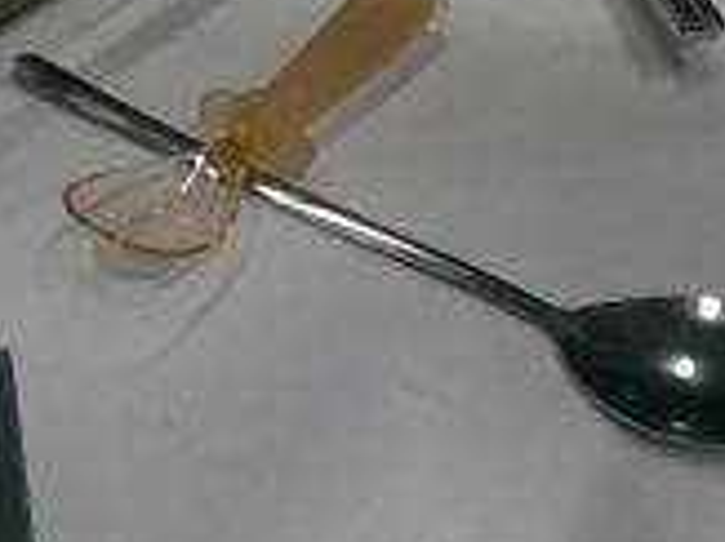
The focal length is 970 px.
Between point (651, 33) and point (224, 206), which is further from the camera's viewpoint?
point (651, 33)

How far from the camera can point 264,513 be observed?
153 mm

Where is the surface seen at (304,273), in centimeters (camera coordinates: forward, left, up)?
(19.2, 1.1, -0.1)

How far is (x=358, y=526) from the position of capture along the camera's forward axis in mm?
153

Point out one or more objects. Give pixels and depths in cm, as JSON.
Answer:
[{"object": "amber plastic scoop", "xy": [269, 122], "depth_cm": 21.1}, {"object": "steel spoon", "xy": [700, 370], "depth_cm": 17.0}]

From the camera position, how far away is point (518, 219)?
210mm

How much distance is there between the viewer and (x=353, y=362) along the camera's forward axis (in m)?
0.177

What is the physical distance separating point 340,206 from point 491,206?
1.34 inches

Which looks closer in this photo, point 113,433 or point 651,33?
point 113,433

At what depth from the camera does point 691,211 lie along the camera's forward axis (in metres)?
0.219

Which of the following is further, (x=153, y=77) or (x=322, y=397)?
(x=153, y=77)

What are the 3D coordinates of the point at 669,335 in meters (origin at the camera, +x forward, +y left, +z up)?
(0.176, -0.057, -0.012)

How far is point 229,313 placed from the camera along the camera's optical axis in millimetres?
182

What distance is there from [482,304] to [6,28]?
13.4cm

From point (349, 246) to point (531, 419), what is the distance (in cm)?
5.3

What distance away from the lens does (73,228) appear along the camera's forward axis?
0.193m

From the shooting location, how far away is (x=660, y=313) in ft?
0.589

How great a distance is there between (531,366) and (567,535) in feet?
0.117
